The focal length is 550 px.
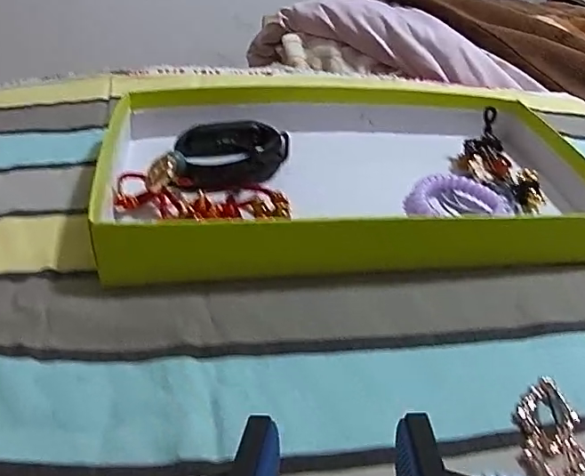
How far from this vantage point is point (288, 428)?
0.181m

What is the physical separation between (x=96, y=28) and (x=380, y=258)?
116.9 centimetres

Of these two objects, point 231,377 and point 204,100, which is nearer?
point 231,377

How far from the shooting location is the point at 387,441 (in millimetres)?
179

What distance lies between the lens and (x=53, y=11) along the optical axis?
3.548 feet

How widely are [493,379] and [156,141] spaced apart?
248 mm

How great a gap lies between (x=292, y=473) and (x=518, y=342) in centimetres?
11.7

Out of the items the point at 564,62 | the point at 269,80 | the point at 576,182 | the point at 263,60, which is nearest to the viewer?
the point at 576,182

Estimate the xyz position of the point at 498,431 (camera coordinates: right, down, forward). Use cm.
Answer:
(7.6, 7.1, 18.3)

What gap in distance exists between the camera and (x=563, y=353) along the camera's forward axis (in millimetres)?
216

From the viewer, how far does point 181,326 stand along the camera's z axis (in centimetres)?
21.6

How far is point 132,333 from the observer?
0.210 meters

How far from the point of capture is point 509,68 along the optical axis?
61.0cm

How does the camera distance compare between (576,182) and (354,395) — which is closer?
(354,395)

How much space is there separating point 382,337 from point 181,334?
0.267 ft

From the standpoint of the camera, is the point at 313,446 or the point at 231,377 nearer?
the point at 313,446

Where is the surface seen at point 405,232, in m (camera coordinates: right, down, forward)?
(0.050, -0.003, 0.237)

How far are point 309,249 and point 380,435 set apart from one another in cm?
8.6

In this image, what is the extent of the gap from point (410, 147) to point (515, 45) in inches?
16.53

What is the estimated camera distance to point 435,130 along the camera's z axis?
378 millimetres

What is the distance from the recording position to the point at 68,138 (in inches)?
13.59

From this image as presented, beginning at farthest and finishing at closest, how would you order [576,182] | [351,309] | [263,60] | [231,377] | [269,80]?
[263,60]
[269,80]
[576,182]
[351,309]
[231,377]

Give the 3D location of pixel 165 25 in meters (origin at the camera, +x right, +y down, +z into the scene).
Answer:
(-0.320, -0.533, 1.272)
